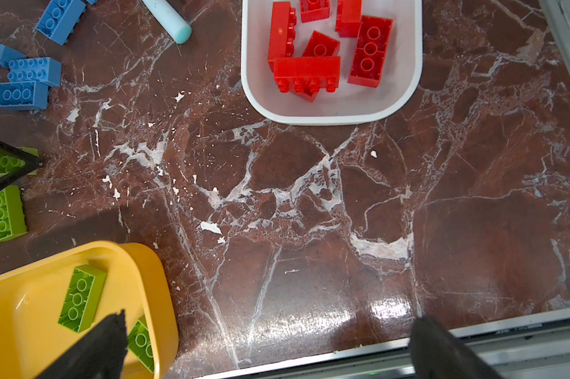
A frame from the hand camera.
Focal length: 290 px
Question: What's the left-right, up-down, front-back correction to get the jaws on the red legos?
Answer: right 6.9 centimetres, up 5.1 centimetres and forward 27.1 centimetres

